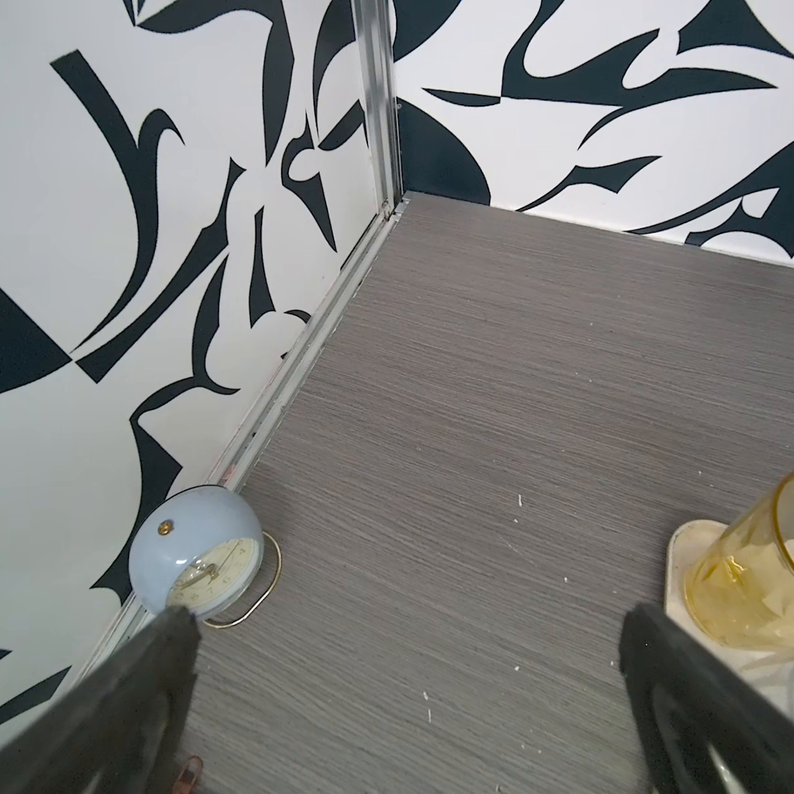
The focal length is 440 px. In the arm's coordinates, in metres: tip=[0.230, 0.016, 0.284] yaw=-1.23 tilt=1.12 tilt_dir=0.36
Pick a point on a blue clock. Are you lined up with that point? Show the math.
Blue clock: at (198, 568)
Spot straight below the gripper: (416, 712)
Error right in the picture ≈ -0.144 m
Error up in the picture ≈ 0.072 m
Picture right, in the arm's axes = (cos(yaw), sin(yaw)) = (cos(-1.23), sin(-1.23)) = (0.334, -0.942)
Picture up, in the arm's axes = (-sin(yaw), cos(yaw)) = (0.942, 0.334)
Move = error right × picture right + error up × picture up = -0.144 × (0.334, -0.942) + 0.072 × (0.942, 0.334) = (0.020, 0.160) m
New position = tip + move = (0.230, 0.016) + (0.020, 0.160) = (0.250, 0.176) m
Distance to move = √(0.020² + 0.160²) = 0.161 m
Lined up (within 0.02 m)? 0.161 ≥ 0.02, so no
